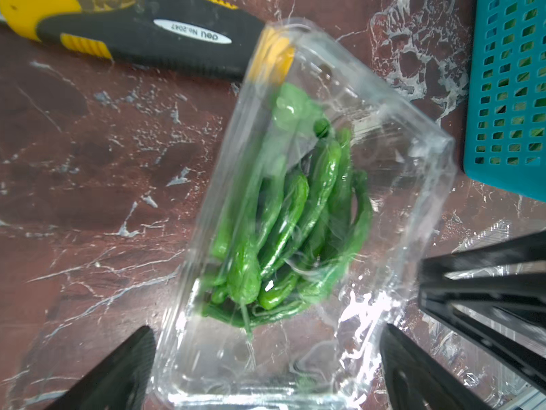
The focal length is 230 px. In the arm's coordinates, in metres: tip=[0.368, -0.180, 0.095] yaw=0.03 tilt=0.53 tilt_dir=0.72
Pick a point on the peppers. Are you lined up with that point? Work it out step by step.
Peppers: at (293, 219)
Spot straight below the gripper: (237, 287)
Gap right in the picture ≈ 0.032 m
Gap up in the picture ≈ 0.036 m
Picture right, in the arm's axes = (cos(yaw), sin(yaw)) = (cos(0.03), sin(0.03)) = (1.000, 0.030)
Picture up, in the arm's axes = (-sin(yaw), cos(yaw)) = (-0.030, 1.000)
Move = gap right × picture right + gap up × picture up = 0.032 × (1.000, 0.030) + 0.036 × (-0.030, 1.000) = (0.031, 0.037) m
Goal = tip + move = (0.368, -0.180) + (0.031, 0.037) = (0.399, -0.143) m
Distance to move = √(0.031² + 0.037²) = 0.048 m
Lined up (within 0.02 m)? 0.048 ≥ 0.02, so no
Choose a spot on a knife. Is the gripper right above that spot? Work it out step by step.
Knife: at (151, 38)
Spot straight below the gripper: (237, 287)
Gap right in the picture ≈ -0.037 m
Gap up in the picture ≈ 0.123 m
Picture right, in the arm's axes = (cos(yaw), sin(yaw)) = (cos(0.03), sin(0.03)) = (1.000, 0.030)
Picture up, in the arm's axes = (-sin(yaw), cos(yaw)) = (-0.030, 1.000)
Move = gap right × picture right + gap up × picture up = -0.037 × (1.000, 0.030) + 0.123 × (-0.030, 1.000) = (-0.041, 0.122) m
Goal = tip + move = (0.368, -0.180) + (-0.041, 0.122) = (0.327, -0.058) m
Distance to move = √((-0.041)² + 0.122²) = 0.129 m
Lined up (within 0.02 m)? 0.129 ≥ 0.02, so no
